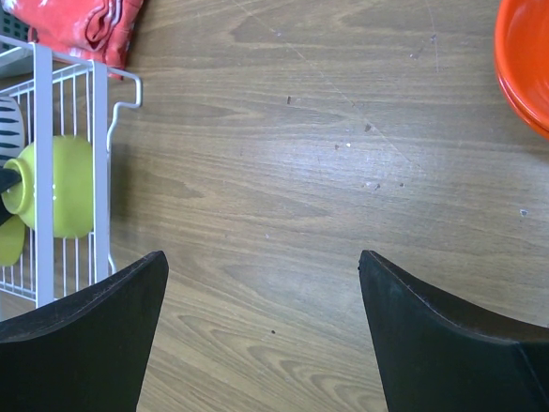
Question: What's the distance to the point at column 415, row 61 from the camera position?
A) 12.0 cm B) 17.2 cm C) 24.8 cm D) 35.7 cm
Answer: C) 24.8 cm

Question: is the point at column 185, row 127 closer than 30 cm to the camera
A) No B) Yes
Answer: A) No

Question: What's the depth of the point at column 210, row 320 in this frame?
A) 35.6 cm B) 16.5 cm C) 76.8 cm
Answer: A) 35.6 cm

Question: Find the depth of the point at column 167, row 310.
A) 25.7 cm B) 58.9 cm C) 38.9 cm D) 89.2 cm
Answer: C) 38.9 cm

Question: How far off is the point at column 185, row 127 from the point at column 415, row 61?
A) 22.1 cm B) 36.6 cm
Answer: A) 22.1 cm

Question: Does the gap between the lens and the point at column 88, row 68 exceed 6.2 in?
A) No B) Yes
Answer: B) Yes

